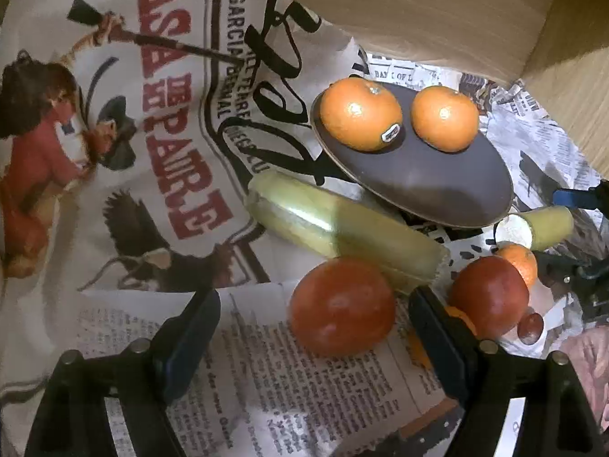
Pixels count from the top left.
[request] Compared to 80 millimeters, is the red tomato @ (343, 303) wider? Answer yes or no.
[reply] no
